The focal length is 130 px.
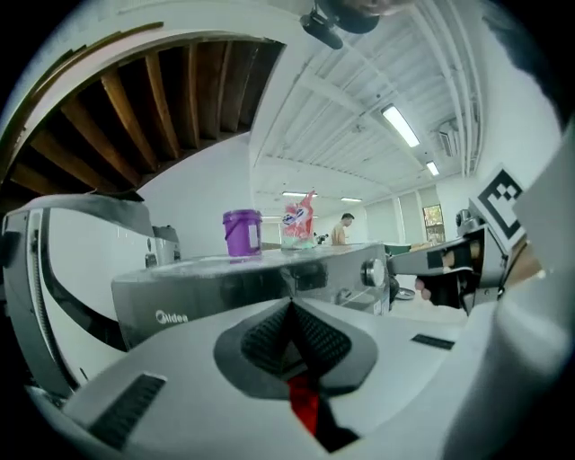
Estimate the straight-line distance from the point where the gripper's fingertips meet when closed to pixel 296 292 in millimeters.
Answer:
80

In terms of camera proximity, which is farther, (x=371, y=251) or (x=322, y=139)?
(x=322, y=139)

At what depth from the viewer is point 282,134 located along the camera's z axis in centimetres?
190.9

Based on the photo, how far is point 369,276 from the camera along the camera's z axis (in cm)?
25.7

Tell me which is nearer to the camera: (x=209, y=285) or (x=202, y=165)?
(x=209, y=285)

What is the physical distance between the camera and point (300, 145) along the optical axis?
7.234ft

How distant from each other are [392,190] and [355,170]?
267.8 cm

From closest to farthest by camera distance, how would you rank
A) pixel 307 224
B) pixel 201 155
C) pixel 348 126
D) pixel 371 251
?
pixel 371 251, pixel 307 224, pixel 201 155, pixel 348 126

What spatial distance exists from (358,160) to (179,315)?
11.758 feet

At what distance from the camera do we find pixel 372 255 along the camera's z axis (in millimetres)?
292

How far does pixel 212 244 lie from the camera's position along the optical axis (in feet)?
4.475

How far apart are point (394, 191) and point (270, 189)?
4.890 meters

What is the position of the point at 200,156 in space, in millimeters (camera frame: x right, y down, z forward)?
(-1047, -914, 1344)

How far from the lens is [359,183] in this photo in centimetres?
381.7

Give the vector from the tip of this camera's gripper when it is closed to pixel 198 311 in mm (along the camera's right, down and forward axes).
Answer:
(-116, 42, 22)

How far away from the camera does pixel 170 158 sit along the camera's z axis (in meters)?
1.133

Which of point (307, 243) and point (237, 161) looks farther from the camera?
point (237, 161)

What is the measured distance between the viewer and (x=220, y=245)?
140.8cm

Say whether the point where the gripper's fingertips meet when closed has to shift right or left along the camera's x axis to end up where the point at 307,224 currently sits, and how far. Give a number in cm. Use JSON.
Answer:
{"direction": "right", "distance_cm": 7.1}

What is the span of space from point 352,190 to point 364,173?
1.012 m

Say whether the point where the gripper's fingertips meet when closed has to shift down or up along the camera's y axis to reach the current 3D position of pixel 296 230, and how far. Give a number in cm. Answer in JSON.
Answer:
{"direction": "up", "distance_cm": 6.1}

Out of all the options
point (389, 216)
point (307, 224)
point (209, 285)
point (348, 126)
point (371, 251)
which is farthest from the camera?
point (389, 216)

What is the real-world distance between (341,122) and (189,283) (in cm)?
249.7

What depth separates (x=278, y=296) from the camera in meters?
0.173

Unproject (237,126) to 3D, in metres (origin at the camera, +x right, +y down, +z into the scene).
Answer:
(-0.647, -1.377, 1.429)

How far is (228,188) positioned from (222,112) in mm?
904

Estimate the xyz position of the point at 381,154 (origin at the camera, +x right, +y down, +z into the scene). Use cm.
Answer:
(206.4, -170.9, 239.3)
